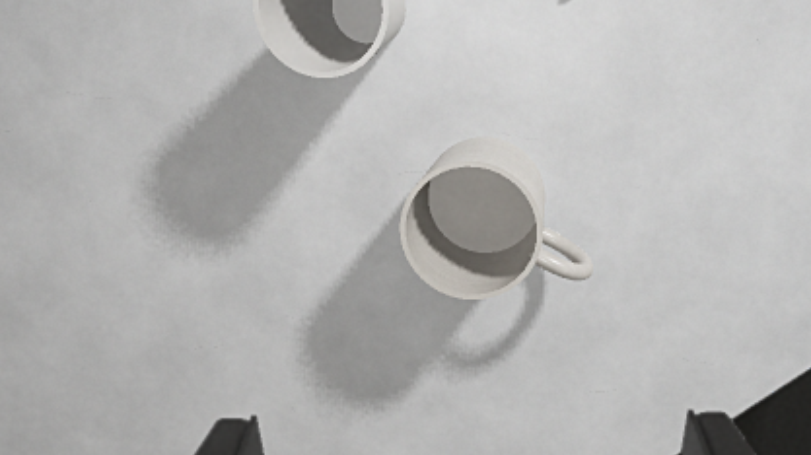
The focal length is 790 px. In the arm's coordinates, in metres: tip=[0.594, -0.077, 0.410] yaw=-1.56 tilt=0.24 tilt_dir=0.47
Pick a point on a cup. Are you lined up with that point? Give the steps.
Cup: at (325, 4)
Where the gripper would land: (537, 118)
Error right in the image ≈ -0.124 m
Error up in the image ≈ 0.066 m
Image right, in the arm's axes = (cos(yaw), sin(yaw)) = (cos(-1.56), sin(-1.56)) = (0.011, -1.000)
Image up, in the arm's axes = (-sin(yaw), cos(yaw)) = (1.000, 0.011)
Move = error right * image right + error up * image up = -0.124 * (0.011, -1.000) + 0.066 * (1.000, 0.011) = (0.065, 0.125) m
Target = tip + move = (0.594, -0.077) + (0.065, 0.125) = (0.659, 0.048) m
Length of the move = sqrt(0.065^2 + 0.125^2) = 0.141 m
Lined up (within 0.02 m)? 0.141 >= 0.02, so no
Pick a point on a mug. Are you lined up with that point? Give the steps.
Mug: at (483, 222)
Where the gripper would land: (537, 118)
Error right in the image ≈ -0.034 m
Error up in the image ≈ -0.067 m
Image right, in the arm's axes = (cos(yaw), sin(yaw)) = (cos(-1.56), sin(-1.56)) = (0.011, -1.000)
Image up, in the arm's axes = (-sin(yaw), cos(yaw)) = (1.000, 0.011)
Move = error right * image right + error up * image up = -0.034 * (0.011, -1.000) + (-0.067) * (1.000, 0.011) = (-0.067, 0.033) m
Target = tip + move = (0.594, -0.077) + (-0.067, 0.033) = (0.527, -0.044) m
Length of the move = sqrt((-0.067)^2 + 0.033^2) = 0.075 m
Lined up (within 0.02 m)? 0.075 >= 0.02, so no
